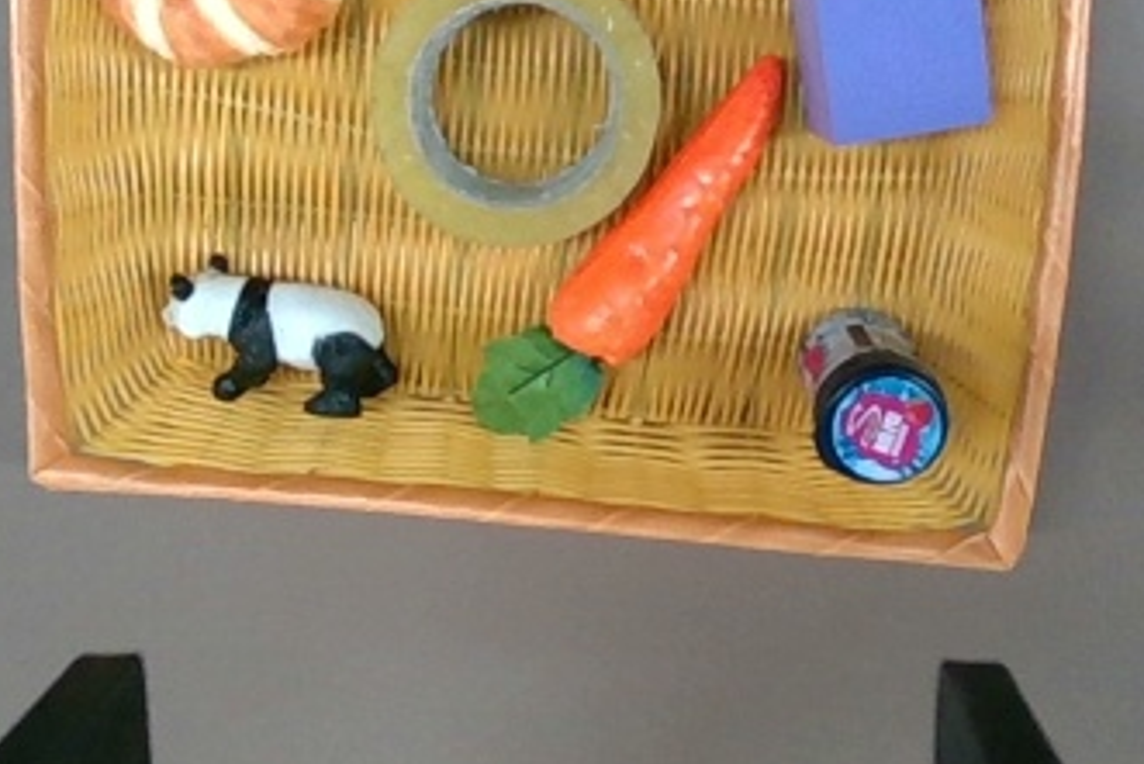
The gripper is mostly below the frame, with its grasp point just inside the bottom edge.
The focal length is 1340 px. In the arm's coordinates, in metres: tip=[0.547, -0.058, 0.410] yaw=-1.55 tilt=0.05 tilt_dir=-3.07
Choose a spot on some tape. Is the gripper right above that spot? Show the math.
Tape: at (520, 101)
Where the gripper would land: (599, 263)
Offset right in the image: about -0.032 m
Offset up in the image: about 0.064 m
Image right, in the arm's axes = (cos(yaw), sin(yaw)) = (cos(-1.55), sin(-1.55)) = (0.021, -1.000)
Image up, in the arm's axes = (-sin(yaw), cos(yaw)) = (1.000, 0.021)
Move = offset right * image right + offset up * image up = -0.032 * (0.021, -1.000) + 0.064 * (1.000, 0.021) = (0.063, 0.033) m
New position = tip + move = (0.547, -0.058) + (0.063, 0.033) = (0.610, -0.025) m
Length of the move = sqrt(0.063^2 + 0.033^2) = 0.071 m
Lined up (within 0.02 m)? 0.071 >= 0.02, so no
